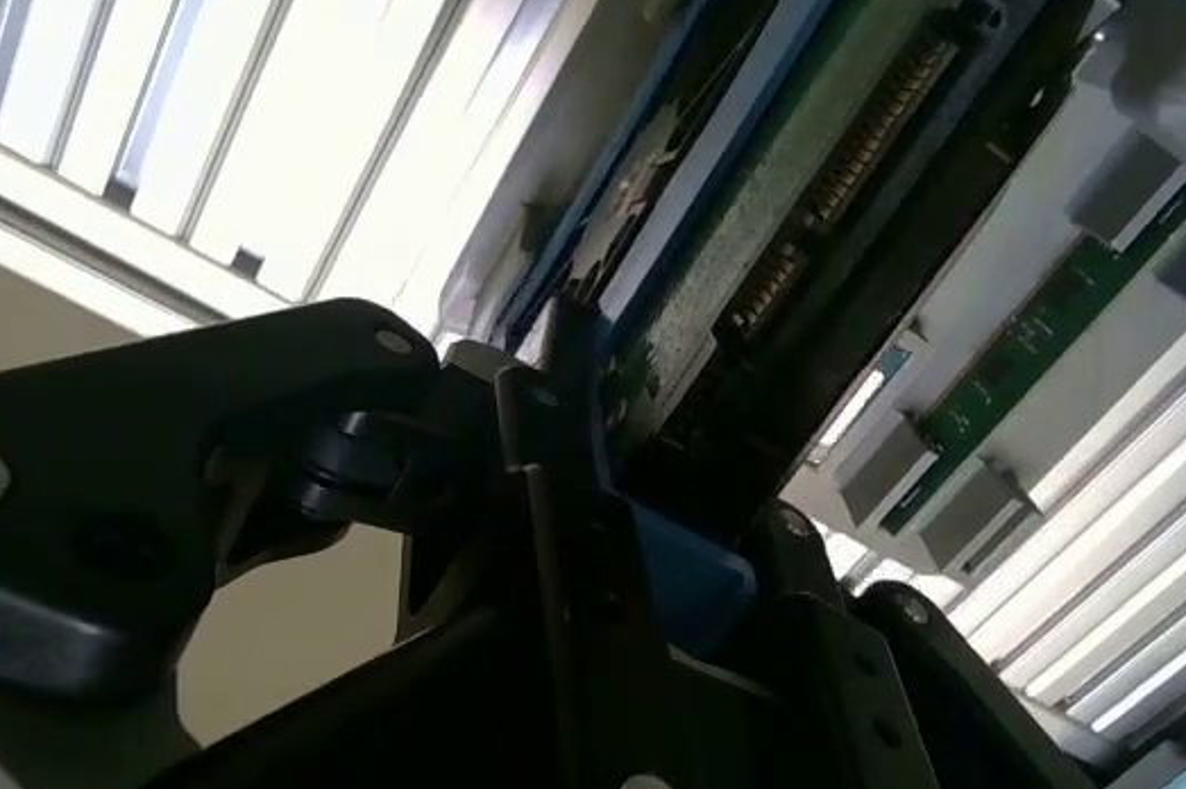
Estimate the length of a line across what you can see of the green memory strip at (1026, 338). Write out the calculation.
Real size ≈ 1.8 cm
Edge pixels: (1009, 322), (1053, 362)
Apparent size = √((1053 - 1009)² + (362 - 322)²) = 59 px
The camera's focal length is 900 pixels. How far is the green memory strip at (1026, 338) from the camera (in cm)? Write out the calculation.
Depth = focal length · real size / apparent size = 900 · 1.8 / 59 = 27.5 cm
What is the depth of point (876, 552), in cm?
31.1
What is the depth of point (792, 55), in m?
0.135
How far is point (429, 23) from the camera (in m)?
0.240
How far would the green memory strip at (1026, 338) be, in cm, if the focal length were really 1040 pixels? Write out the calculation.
Depth = focal length · real size / apparent size = 1040 · 1.8 / 59 = 31.7 cm
